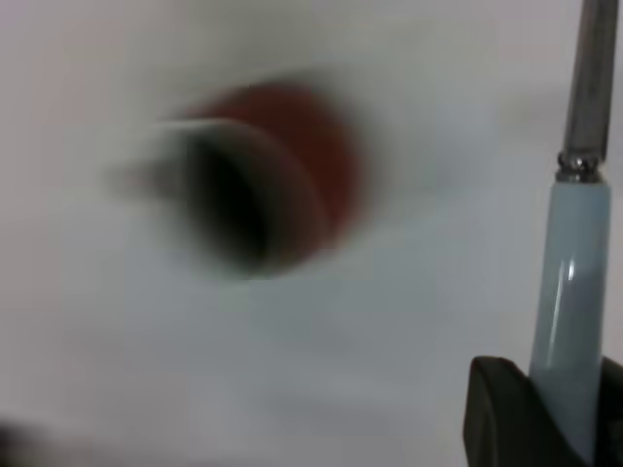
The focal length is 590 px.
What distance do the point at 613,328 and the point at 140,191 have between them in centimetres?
28.7

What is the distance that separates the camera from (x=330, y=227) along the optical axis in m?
0.31

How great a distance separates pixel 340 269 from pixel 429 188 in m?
0.08

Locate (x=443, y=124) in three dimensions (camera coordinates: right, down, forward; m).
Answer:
(0.067, -0.056, 0.289)

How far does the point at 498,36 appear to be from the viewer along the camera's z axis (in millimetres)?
265

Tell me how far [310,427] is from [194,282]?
13.0 centimetres

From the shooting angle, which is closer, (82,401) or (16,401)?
(82,401)

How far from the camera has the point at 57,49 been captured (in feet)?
1.20

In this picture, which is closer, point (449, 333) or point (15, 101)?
point (449, 333)

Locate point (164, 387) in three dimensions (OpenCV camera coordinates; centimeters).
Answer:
(-11.2, 11.7, 46.6)

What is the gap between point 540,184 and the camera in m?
0.28

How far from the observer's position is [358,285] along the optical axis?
1.144 ft

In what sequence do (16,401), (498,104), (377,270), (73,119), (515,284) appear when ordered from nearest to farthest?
1. (498,104)
2. (515,284)
3. (377,270)
4. (73,119)
5. (16,401)

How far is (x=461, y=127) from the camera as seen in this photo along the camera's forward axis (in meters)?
0.29

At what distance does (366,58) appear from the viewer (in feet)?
0.96

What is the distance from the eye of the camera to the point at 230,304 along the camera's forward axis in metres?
0.40

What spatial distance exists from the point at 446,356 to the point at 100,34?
275mm
